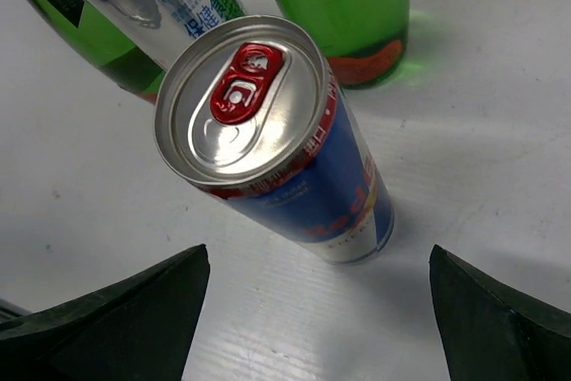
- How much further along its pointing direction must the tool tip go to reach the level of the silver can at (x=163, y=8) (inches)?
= 3.1
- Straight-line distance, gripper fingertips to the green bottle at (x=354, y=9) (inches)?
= 4.8
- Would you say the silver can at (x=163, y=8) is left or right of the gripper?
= left
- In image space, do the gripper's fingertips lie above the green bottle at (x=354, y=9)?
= no
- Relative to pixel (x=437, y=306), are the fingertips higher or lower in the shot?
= higher
